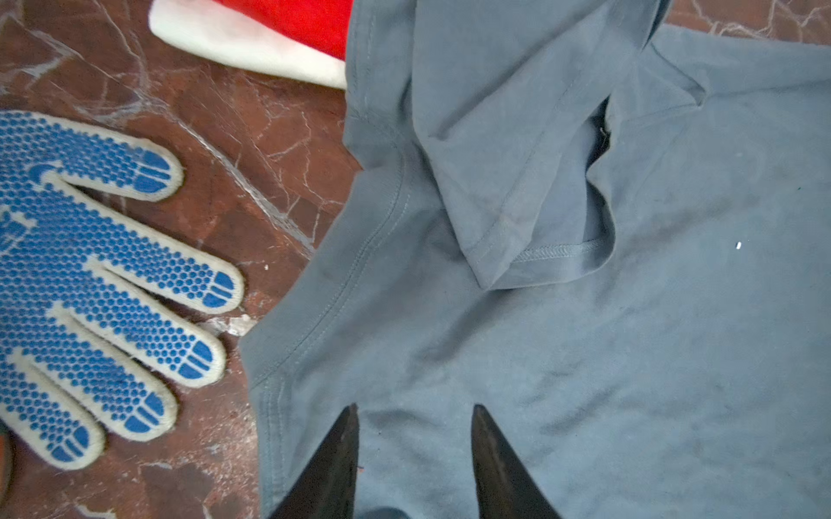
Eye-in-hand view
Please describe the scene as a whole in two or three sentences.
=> A grey garment with visible seams is spread over a reddish-brown surface with pale marble-like veins. A white glove covered in blue dots lies to its left, and part of a red and white fabric item is visible at the top. Two dark gripper fingers extend into view from the bottom.
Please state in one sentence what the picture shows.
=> The picture shows a grey garment, a white glove with blue dots and part of a red and white fabric item on a brown marbled surface, with two dark gripper fingers at the lower edge.
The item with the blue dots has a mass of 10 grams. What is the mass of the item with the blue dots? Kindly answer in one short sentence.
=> Its mass is 10 grams.
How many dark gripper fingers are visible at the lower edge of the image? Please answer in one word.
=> Two
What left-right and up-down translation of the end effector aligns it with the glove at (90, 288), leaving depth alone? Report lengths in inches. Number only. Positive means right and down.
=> (-6.8, -0.1)
